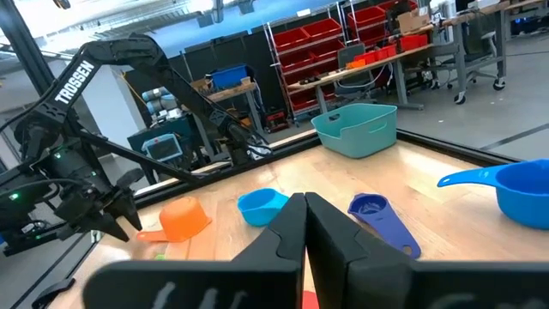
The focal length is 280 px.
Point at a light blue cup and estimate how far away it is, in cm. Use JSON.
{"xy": [262, 202], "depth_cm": 47.8}
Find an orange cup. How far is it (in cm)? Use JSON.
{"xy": [184, 218], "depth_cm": 49.5}
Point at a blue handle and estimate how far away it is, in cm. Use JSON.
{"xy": [481, 176], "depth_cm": 32.9}
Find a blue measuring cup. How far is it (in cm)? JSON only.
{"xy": [519, 179], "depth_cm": 32.1}
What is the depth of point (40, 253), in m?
2.795
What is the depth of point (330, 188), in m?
0.510
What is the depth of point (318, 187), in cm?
52.8
